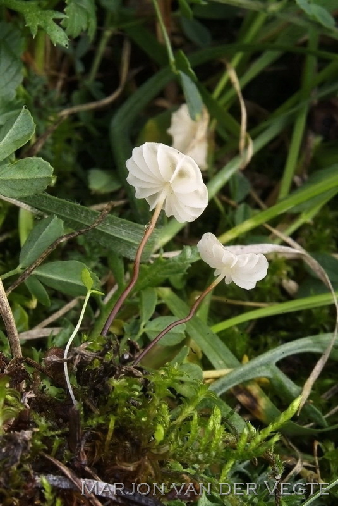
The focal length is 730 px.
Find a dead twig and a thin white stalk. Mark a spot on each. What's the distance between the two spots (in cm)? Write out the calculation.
Dead twig: at (55, 245), depth ≈ 10.0 cm
Thin white stalk: at (69, 345), depth ≈ 9.3 cm
Difference in the image plane ≈ 1.3 cm
Depth difference = 10.0 - 9.3 = 0.7 cm
Total distance = sqrt(difference in the image plane^2 + depth difference^2) = sqrt(1.3^2 + 0.7^2) = 1.5 cm
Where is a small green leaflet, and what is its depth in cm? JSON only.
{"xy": [65, 277], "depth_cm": 10.1}
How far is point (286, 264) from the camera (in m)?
0.130
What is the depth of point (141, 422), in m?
0.089
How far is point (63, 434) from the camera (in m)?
0.089
